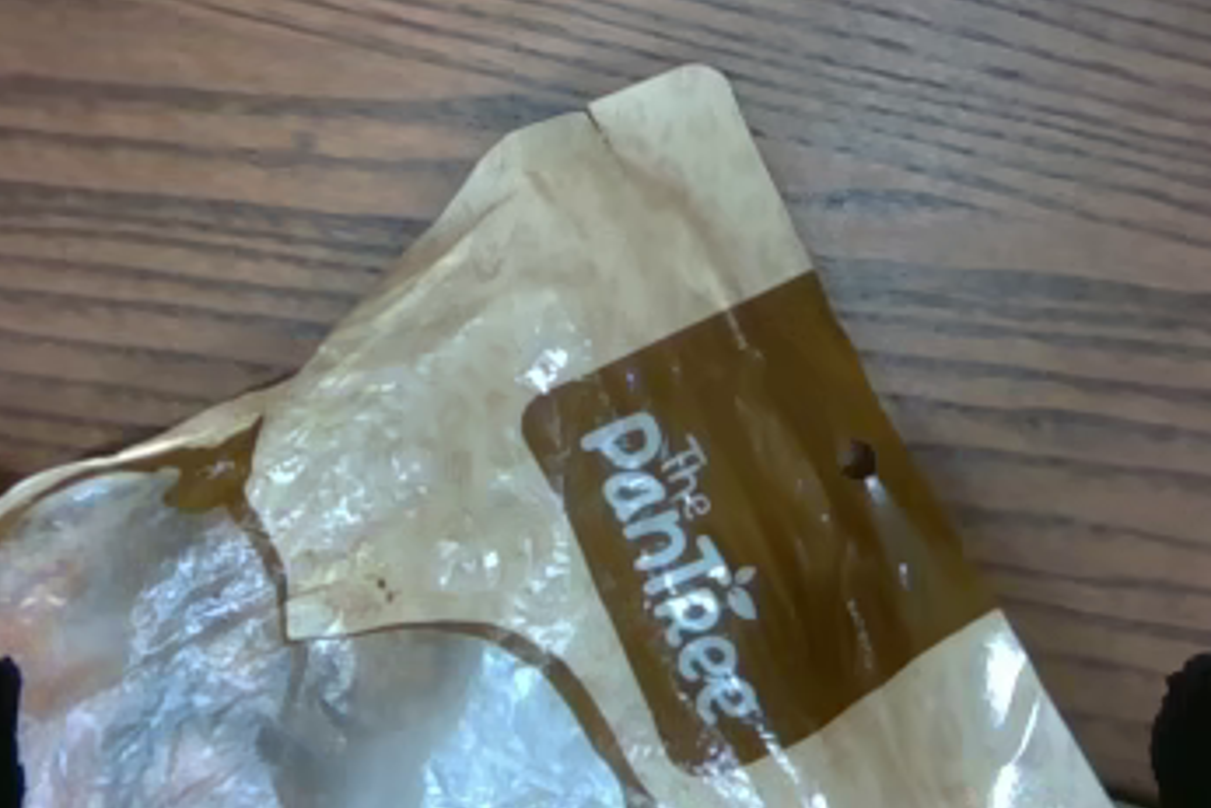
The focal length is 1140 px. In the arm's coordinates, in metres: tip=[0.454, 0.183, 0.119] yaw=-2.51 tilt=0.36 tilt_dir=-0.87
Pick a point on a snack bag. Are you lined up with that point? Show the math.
Snack bag: pixel (505, 634)
Spot straight below the gripper: (635, 466)
Gap right in the picture ~ -0.022 m
Gap up in the picture ~ -0.031 m
Picture right, in the arm's axes = (cos(yaw), sin(yaw)) = (cos(-2.51), sin(-2.51)) = (-0.807, -0.590)
Picture up, in the arm's axes = (-sin(yaw), cos(yaw)) = (0.590, -0.807)
Move = gap right * picture right + gap up * picture up = -0.022 * (-0.807, -0.590) + (-0.031) * (0.590, -0.807) = (-0.001, 0.038) m
Goal = tip + move = (0.454, 0.183) + (-0.001, 0.038) = (0.453, 0.221) m
Length of the move = sqrt((-0.001)**2 + 0.038**2) = 0.038 m
Lined up (within 0.02 m)? 0.038 >= 0.02, so no
